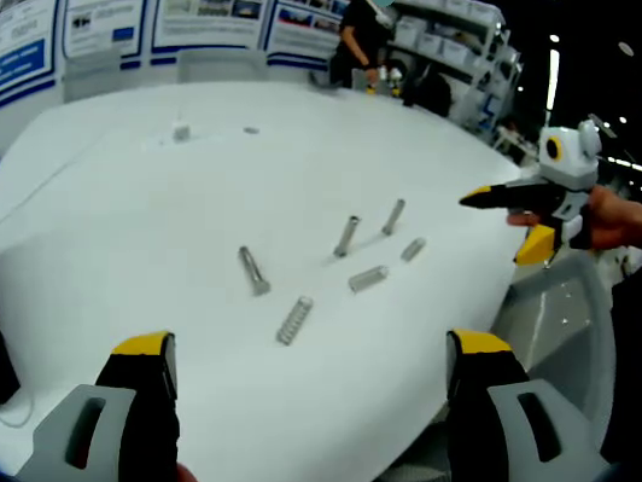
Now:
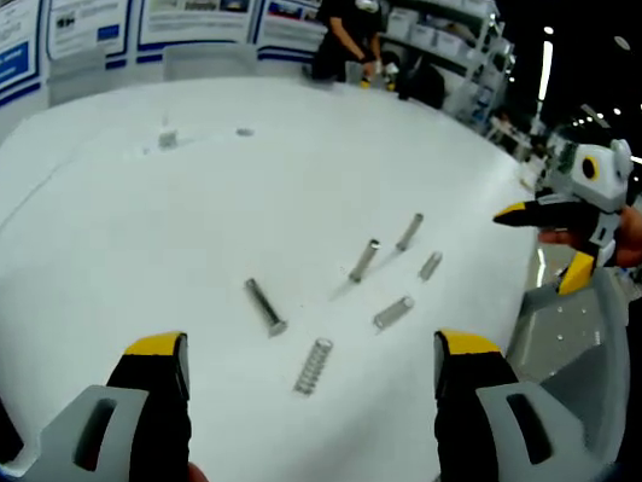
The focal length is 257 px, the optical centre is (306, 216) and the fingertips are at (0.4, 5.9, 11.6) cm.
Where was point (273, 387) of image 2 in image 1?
[256, 338]
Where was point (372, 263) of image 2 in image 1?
[354, 239]
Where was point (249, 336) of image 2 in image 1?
[236, 298]
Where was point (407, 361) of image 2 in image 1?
[378, 318]
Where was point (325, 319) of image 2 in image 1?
[307, 283]
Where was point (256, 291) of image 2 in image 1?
[247, 257]
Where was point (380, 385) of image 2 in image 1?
[353, 336]
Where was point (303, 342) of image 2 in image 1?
[286, 301]
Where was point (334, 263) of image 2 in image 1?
[323, 242]
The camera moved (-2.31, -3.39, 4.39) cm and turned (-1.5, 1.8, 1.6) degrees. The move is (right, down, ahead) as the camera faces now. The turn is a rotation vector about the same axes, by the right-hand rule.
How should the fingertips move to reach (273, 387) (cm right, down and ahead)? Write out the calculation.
Match in image 1: (256, 338)
Lens distortion: too large to triangulate
Depth ≈ 17.4 cm
Right of the camera ≈ -2.7 cm
Down from the camera ≈ 13.9 cm
Offset = (right, down, depth) − fingertips = (-2.7, 13.9, 17.4) − (0.4, 5.9, 11.6) = (-3.1, 8.0, 5.8) cm
If I closed now, would that point be between the fingertips? no
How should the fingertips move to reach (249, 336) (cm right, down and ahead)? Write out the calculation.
Match in image 1: (236, 298)
Lens distortion: too large to triangulate
Depth ≈ 20.5 cm
Right of the camera ≈ -5.1 cm
Down from the camera ≈ 10.6 cm
Offset = (right, down, depth) − fingertips = (-5.1, 10.6, 20.5) − (0.4, 5.9, 11.6) = (-5.5, 4.7, 8.9) cm
If I closed now, would that point be between the fingertips? no
